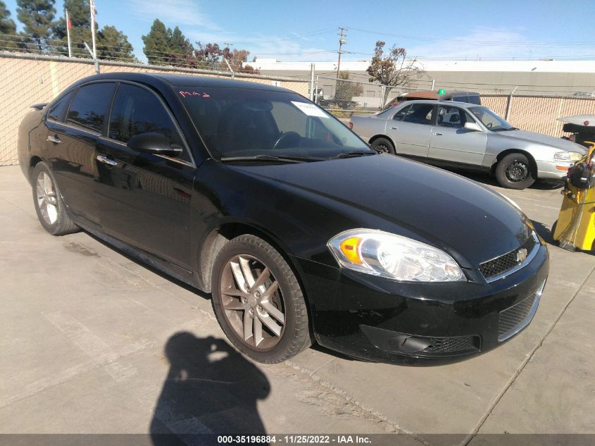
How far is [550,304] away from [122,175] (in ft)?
11.8

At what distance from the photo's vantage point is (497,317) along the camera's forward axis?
220cm

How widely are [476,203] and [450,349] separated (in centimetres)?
104

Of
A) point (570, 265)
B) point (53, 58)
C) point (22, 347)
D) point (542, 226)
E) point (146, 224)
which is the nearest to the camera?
point (22, 347)

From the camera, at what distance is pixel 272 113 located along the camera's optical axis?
3414mm

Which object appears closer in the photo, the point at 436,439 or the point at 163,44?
the point at 436,439

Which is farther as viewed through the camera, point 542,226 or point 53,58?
point 53,58

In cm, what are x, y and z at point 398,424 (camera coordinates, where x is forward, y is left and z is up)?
(216, -51, -102)

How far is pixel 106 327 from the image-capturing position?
288 centimetres

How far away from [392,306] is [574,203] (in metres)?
3.79

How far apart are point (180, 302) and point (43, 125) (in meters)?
2.54

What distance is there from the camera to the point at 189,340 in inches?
109

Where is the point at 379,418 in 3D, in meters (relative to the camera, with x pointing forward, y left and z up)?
(2.19, -0.42, -1.00)

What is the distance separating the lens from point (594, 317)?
132 inches

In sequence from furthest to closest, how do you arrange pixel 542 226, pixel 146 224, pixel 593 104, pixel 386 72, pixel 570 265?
pixel 386 72 → pixel 593 104 → pixel 542 226 → pixel 570 265 → pixel 146 224

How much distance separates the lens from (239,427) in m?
2.08

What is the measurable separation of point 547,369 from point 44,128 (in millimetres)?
4771

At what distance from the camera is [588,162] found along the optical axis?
4.58 meters

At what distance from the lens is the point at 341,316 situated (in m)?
2.15

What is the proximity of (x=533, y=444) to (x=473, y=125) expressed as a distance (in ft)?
24.2

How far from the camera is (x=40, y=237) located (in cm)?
452

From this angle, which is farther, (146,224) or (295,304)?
(146,224)

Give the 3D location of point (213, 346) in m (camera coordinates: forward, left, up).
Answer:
(2.73, 0.54, -0.79)
